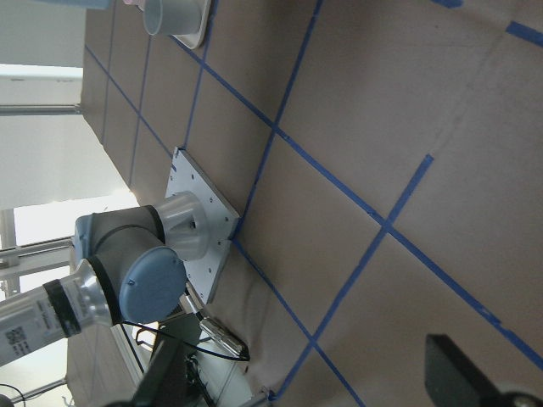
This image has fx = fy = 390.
What is the distance between the camera and the spot at column 363, row 231 in centimetres? Answer in JSON.
Answer:
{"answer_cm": 51.2}
What's the distance to the spot at column 358, row 146 from the camera position in centimetres? Answer in JSON.
Answer:
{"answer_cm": 49.8}
Out of the spot at column 175, row 41 and the spot at column 380, row 213, which one is the farther away? Answer in JSON.
Answer:
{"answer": "spot at column 175, row 41"}
Please tell me the depth of the spot at column 206, row 193 as seen from the camera. (in centimetres) Answer in JSON.
Answer:
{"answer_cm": 78.8}
